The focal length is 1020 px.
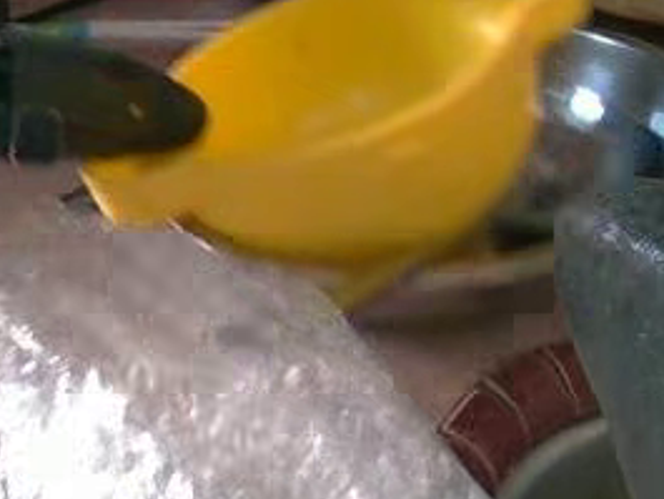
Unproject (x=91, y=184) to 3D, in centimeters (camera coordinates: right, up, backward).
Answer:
(-6.4, 1.7, -26.0)

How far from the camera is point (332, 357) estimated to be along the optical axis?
0.609 ft

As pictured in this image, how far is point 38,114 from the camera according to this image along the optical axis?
0.23m

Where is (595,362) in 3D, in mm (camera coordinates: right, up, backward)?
(24, -10, -97)

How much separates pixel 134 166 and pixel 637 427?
0.19 m

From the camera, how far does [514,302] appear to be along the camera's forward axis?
11.24 inches

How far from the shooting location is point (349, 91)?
32.4 cm

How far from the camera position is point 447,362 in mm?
265

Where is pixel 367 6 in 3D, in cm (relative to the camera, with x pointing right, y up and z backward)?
(1.1, 7.7, -31.8)

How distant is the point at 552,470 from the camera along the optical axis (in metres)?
0.26

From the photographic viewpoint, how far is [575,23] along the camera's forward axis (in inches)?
10.43

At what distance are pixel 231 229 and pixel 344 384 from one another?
0.258 ft

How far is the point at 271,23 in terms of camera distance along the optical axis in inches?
12.51

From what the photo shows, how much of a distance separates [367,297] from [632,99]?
0.330 ft

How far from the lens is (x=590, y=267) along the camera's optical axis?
0.10 m
